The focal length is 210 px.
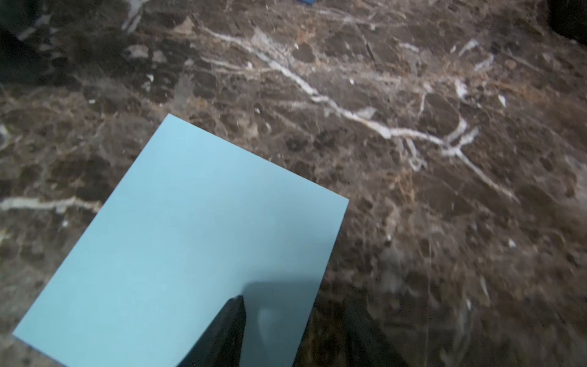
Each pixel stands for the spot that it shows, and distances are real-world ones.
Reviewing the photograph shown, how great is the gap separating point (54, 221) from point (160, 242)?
0.180ft

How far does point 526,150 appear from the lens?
142mm

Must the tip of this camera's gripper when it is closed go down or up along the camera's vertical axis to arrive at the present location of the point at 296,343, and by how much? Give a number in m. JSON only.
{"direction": "down", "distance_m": 0.019}

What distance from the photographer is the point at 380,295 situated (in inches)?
4.29

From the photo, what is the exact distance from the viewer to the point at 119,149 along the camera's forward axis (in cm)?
11.8

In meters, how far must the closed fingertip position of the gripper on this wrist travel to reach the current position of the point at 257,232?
0.04

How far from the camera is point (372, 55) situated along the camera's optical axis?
153mm

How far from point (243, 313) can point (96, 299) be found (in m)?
0.07

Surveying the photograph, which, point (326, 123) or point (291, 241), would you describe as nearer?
point (291, 241)

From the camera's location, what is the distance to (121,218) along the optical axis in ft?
0.35

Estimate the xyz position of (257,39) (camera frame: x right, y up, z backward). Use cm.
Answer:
(-2.4, 10.0, -14.8)

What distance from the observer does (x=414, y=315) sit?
108 mm

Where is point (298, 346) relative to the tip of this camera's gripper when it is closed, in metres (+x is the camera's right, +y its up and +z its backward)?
(0.003, -0.020, -0.004)

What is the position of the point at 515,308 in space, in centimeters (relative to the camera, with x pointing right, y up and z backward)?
(12.4, -6.2, -11.3)

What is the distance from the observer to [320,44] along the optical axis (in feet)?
0.50

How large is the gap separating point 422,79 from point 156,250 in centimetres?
20.2

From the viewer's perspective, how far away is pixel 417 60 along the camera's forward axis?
0.511ft

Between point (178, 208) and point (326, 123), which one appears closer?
point (178, 208)

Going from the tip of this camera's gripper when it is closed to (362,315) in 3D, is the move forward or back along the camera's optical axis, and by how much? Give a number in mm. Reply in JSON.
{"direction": "back", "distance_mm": 18}

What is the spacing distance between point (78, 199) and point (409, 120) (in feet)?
0.67

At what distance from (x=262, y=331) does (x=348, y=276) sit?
0.05 metres

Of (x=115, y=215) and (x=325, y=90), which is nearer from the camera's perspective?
(x=115, y=215)

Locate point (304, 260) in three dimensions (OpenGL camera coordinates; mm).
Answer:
(7, -36, -110)

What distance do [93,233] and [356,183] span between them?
14.4 cm

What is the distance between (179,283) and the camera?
10.2 cm
